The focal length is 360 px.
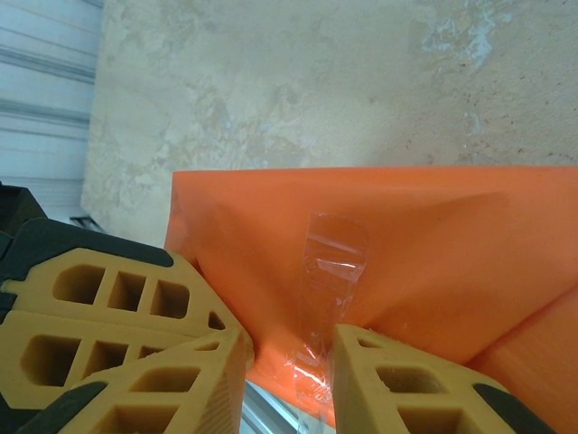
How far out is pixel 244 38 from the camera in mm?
329

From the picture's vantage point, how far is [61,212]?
621 mm

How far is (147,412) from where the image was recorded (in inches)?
2.37

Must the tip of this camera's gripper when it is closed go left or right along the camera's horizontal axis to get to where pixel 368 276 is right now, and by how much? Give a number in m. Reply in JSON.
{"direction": "right", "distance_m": 0.019}

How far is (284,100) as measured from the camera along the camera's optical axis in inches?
11.82

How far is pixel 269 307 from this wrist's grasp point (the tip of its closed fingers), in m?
0.014

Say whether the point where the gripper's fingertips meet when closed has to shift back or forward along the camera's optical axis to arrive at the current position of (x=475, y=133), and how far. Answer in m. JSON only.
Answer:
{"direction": "forward", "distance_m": 0.113}

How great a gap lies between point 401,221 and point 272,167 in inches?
9.36

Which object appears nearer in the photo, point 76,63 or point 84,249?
point 84,249

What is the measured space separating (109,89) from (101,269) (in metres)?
0.506

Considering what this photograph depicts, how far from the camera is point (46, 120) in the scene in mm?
554

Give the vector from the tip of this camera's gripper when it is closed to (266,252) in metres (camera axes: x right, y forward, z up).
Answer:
(-0.007, 0.012, 0.023)

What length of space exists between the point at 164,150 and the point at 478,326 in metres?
0.410

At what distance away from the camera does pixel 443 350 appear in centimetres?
7.5

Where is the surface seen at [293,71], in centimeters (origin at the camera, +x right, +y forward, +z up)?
(0.6, 29.3, 11.8)

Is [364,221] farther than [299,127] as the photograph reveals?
No

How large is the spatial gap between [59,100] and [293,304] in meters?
0.617

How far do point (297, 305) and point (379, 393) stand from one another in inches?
1.56

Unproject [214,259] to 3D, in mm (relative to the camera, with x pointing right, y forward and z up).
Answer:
(-25, 122, -15)

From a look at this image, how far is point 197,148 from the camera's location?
15.02 inches

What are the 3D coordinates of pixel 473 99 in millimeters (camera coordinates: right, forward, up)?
(109, 207, 67)

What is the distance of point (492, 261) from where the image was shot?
0.226 feet

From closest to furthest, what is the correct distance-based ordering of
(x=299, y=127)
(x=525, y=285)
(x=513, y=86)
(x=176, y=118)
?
(x=525, y=285), (x=513, y=86), (x=299, y=127), (x=176, y=118)

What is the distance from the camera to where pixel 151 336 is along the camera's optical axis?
93mm

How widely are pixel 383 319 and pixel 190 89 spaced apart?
0.366 m

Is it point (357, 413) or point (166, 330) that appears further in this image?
point (166, 330)

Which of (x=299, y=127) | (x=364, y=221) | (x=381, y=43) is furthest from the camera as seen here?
(x=299, y=127)
